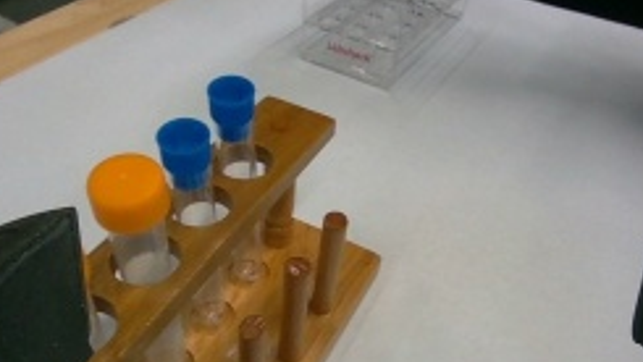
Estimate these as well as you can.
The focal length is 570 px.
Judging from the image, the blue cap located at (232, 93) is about 2.1 centimeters long.
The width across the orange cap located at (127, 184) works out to 2.0 centimeters.
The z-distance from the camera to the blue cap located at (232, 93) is 19.3 centimeters.
